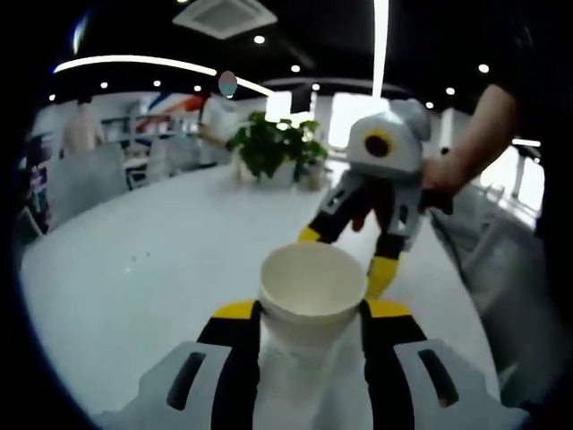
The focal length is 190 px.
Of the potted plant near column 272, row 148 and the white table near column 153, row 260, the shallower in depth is the white table.
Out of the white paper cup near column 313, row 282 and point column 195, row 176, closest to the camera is the white paper cup near column 313, row 282.
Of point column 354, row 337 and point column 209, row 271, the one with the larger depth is point column 209, row 271.
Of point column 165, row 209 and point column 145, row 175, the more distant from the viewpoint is point column 145, row 175.
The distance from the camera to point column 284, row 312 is 9.2cm.
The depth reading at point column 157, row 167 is 161.5cm.
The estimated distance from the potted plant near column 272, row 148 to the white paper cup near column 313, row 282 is 59.4cm.
